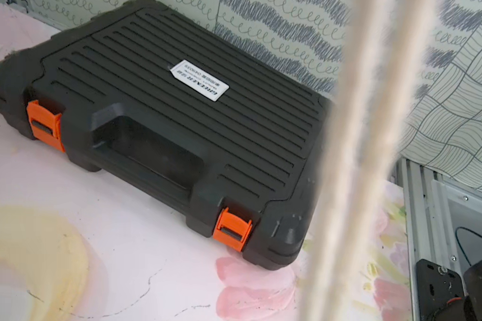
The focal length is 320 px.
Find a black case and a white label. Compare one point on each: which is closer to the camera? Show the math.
Black case: pixel (229, 154), depth ≈ 36.7 cm
White label: pixel (187, 72), depth ≈ 42.2 cm
Compare the depths: 36.7 < 42.2
Answer: black case
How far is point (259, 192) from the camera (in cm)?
34.6
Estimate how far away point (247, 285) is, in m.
0.37
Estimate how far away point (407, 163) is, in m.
0.61
